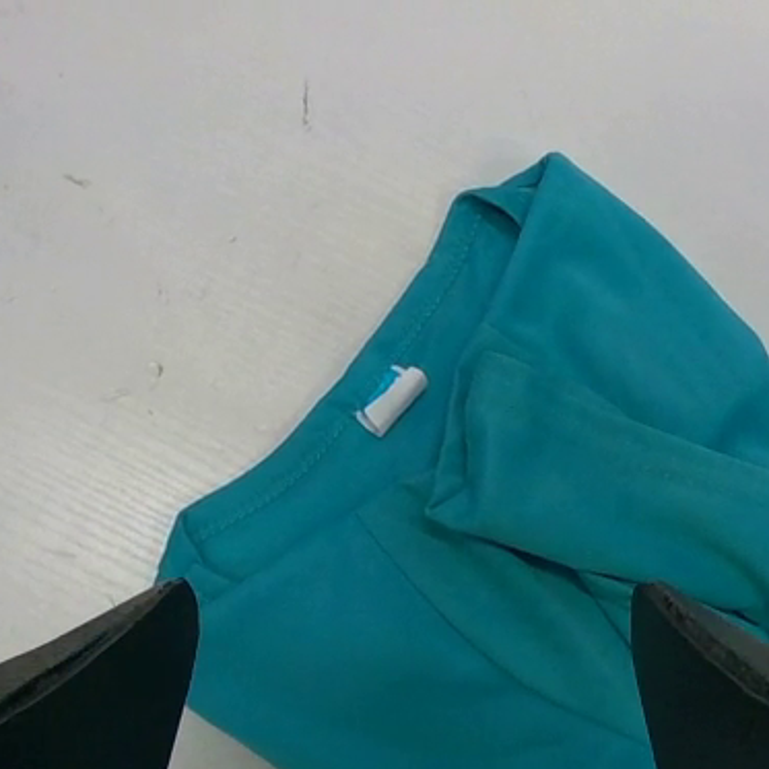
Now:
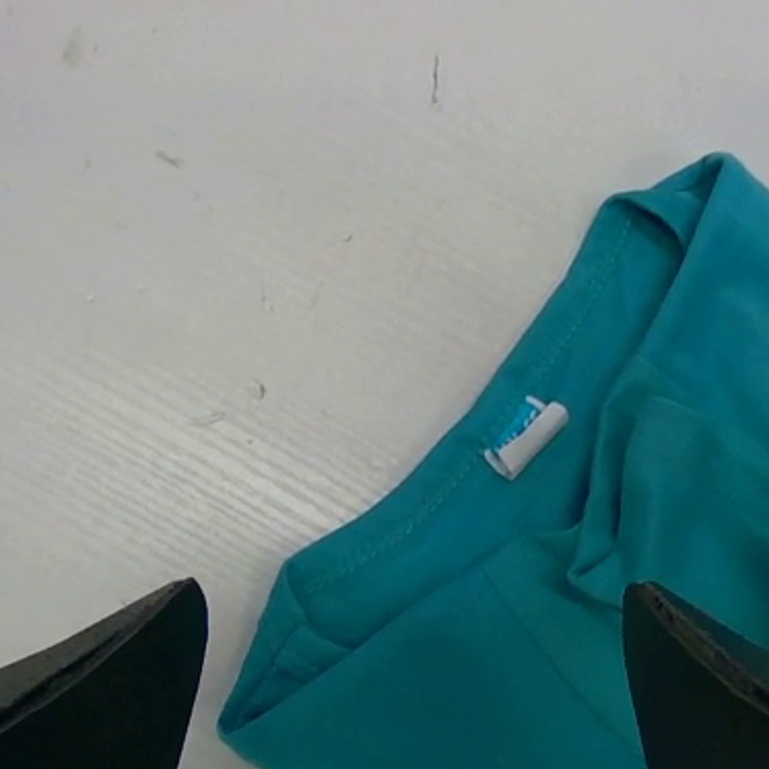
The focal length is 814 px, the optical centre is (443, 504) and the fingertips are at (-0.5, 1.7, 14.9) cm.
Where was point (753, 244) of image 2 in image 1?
[581, 226]
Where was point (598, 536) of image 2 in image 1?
[450, 476]
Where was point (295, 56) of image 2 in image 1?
[184, 91]
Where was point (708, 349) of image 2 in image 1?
[546, 316]
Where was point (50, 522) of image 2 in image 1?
out of view
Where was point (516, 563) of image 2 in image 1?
[385, 506]
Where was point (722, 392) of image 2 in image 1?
[560, 351]
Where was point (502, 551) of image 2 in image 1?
[374, 497]
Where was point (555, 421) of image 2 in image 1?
[414, 383]
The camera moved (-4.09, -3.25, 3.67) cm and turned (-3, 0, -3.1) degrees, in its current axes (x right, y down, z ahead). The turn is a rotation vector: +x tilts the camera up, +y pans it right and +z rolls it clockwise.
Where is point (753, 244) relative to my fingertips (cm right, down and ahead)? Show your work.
Same point in image 1: (581, 226)
Lens distortion: small
With the camera's turn undone = (581, 226) rotated by (3, 0, 3.1) degrees = (600, 186)
Disparity in x = 600 - 753 = -153 px
Pixels from centre = 600 - 443 = 157 px
Depth = (focal length * move right - pixels from centre * move ahead) / disparity = (814 * (-4.09) - 157 * 3.67) / (-153) = (-3329.26 - 576.19) / (-153) = -3905.45 / (-153) = 25.5 cm
Right of the camera ≈ 9.9 cm
Down from the camera ≈ -8.2 cm
Offset = (right, down, depth) - fingertips = (9.9, -8.2, 25.5) - (-0.5, 1.7, 14.9) = (10.4, -9.9, 10.6) cm
Between the fingers? no
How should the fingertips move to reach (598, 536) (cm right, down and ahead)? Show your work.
Same point in image 1: (450, 476)
Lens distortion: small
With the camera's turn undone = (450, 476) rotated by (3, 0, 3.1) degrees = (453, 434)
Disparity in x = 453 - 598 = -145 px
Pixels from centre = 453 - 443 = 10 px
Depth = (focal length * move right - pixels from centre * move ahead) / disparity = (814 * (-4.09) - 10 * 3.67) / (-145) = (-3329.26 - 36.7) / (-145) = -3365.96 / (-145) = 23.2 cm
Right of the camera = (x - centre x) * depth / focal length = (598 - 443) * 23.2 / 814 = 4.4 cm
Down from the camera = (y - centre y) * depth / focal length = (536 - 504) * 23.2 / 814 = 0.9 cm
Offset = (right, down, depth) - fingertips = (4.4, 0.9, 23.2) - (-0.5, 1.7, 14.9) = (4.9, -0.8, 8.3) cm
Between the fingers? no
